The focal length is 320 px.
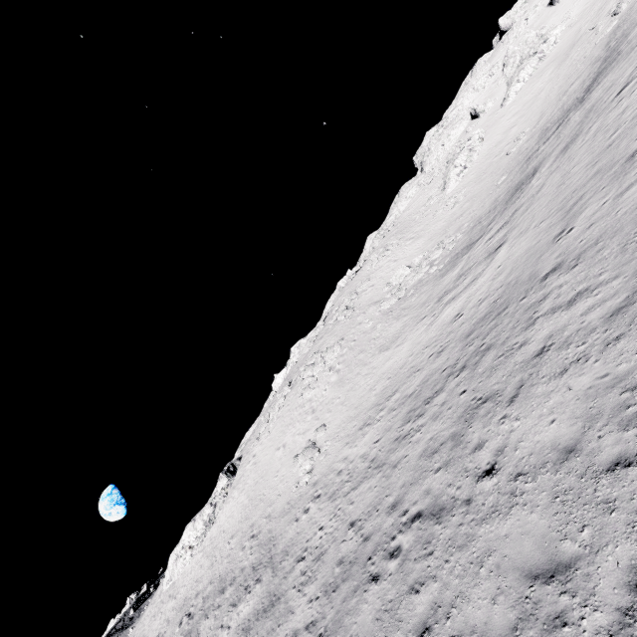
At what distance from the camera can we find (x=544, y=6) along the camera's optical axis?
50750 millimetres

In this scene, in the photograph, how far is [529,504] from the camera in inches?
274

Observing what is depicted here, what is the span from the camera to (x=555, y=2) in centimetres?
4769

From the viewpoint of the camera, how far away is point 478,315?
1644 cm

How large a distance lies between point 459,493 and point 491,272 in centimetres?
1381

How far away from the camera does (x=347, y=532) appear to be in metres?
13.8

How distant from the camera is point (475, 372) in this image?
12.9 meters

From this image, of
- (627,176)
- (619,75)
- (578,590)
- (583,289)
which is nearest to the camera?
(578,590)

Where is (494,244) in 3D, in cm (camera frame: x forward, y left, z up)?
(2173, -1199, 506)

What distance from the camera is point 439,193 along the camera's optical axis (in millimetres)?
47844

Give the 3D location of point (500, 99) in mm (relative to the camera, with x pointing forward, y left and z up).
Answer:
(49250, -28088, 33936)

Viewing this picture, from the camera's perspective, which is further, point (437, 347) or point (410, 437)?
point (437, 347)

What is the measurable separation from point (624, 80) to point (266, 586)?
3696 cm

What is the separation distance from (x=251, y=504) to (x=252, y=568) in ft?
29.5

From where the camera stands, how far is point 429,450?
12219 millimetres

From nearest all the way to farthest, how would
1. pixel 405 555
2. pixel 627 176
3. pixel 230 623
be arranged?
pixel 405 555
pixel 627 176
pixel 230 623

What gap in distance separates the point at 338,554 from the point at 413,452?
5.26 meters

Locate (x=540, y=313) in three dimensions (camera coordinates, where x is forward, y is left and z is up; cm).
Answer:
(1155, -807, 20)

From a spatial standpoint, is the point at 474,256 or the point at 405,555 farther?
the point at 474,256

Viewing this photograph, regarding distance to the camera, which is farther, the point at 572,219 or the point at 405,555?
the point at 572,219

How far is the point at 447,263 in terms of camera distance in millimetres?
28906

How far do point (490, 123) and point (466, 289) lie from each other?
41.3m

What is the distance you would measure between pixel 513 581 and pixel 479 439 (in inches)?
166
